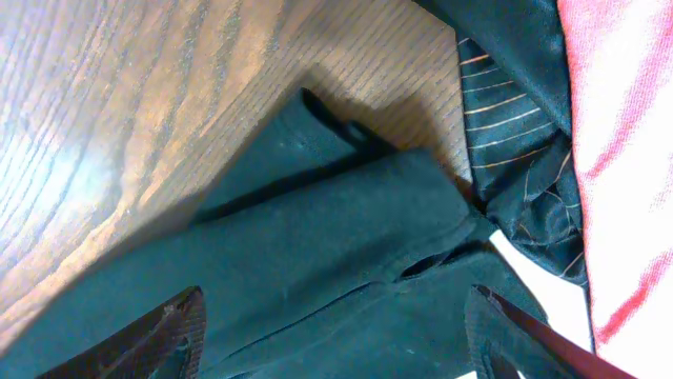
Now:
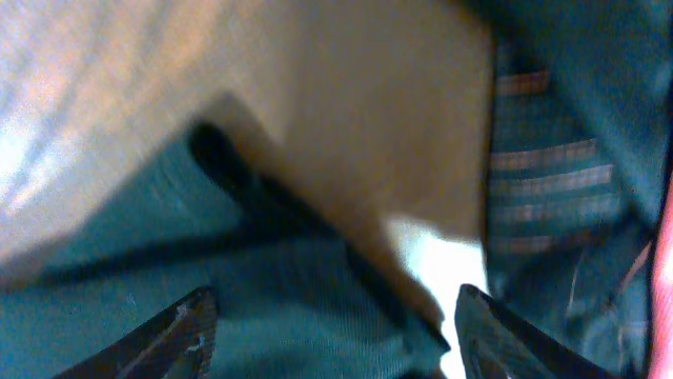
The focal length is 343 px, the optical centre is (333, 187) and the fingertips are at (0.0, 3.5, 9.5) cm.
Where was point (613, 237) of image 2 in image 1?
[548, 148]
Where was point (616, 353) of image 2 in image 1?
[566, 225]
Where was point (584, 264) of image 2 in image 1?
[532, 169]
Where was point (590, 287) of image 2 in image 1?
[536, 183]
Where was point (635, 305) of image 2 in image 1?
[570, 191]
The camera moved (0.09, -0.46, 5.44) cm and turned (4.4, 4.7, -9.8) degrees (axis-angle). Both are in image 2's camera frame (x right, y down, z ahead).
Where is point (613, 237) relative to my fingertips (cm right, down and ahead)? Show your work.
In image 1: (548, 148)
Lens distortion: small
Corrected for the turn = (548, 148) rotated by (-4.4, -4.7, 9.8) degrees = (512, 209)
Parallax in x = 512 - 613 = -101 px
Pixels from centre = 512 - 333 = 179 px
Depth = (focal length * move right - pixels from centre * move ahead) / parallax = (343 * 0.09 - 179 * 5.44) / (-101) = (30.87 - 973.76) / (-101) = -942.89 / (-101) = 9.3 cm
Right of the camera ≈ 7.8 cm
Down from the camera ≈ 1.4 cm
Offset = (right, down, depth) - fingertips = (7.8, 1.4, 9.3) - (0.0, 3.5, 9.5) = (7.8, -2.1, -0.2) cm
Between the fingers? no
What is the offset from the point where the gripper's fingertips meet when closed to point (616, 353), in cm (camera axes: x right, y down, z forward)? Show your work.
In image 1: (566, 225)
Lens distortion: small
Corrected for the turn = (566, 225) rotated by (-4.4, -4.7, 9.8) degrees = (519, 285)
Parallax in x = 519 - 616 = -97 px
Pixels from centre = 519 - 333 = 186 px
Depth = (focal length * move right - pixels from centre * move ahead) / parallax = (343 * 0.09 - 186 * 5.44) / (-97) = (30.87 - 1011.84) / (-97) = -980.97 / (-97) = 10.1 cm
Right of the camera ≈ 8.5 cm
Down from the camera ≈ 4.9 cm
Offset = (right, down, depth) - fingertips = (8.5, 4.9, 10.1) - (0.0, 3.5, 9.5) = (8.5, 1.4, 0.6) cm
Between the fingers? no
